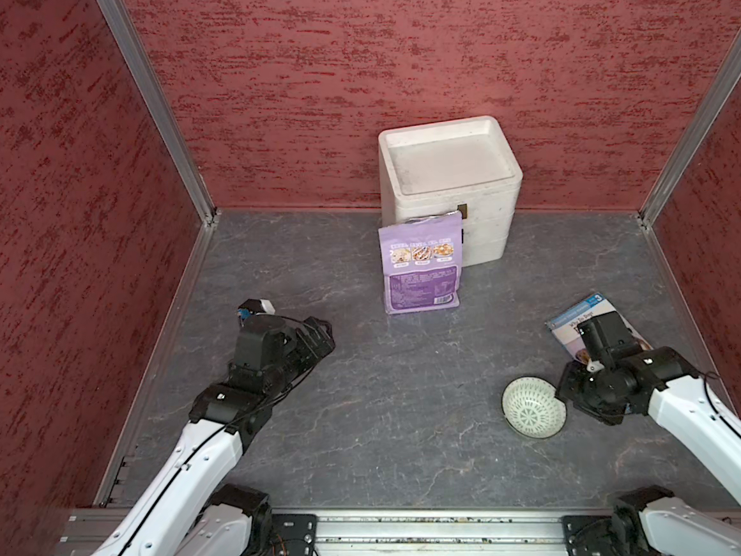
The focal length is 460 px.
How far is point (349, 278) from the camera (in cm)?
109.9
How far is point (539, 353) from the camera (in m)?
0.979
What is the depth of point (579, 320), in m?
1.010
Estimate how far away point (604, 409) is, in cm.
69.6
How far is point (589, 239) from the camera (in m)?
1.181
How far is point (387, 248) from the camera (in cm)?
93.1
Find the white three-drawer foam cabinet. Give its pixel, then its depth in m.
(473, 169), 0.989 m
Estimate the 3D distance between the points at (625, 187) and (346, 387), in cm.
87.0
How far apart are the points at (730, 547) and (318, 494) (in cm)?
59.5
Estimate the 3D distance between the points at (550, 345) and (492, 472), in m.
0.298
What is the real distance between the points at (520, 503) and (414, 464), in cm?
19.2
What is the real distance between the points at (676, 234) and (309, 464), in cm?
101.3
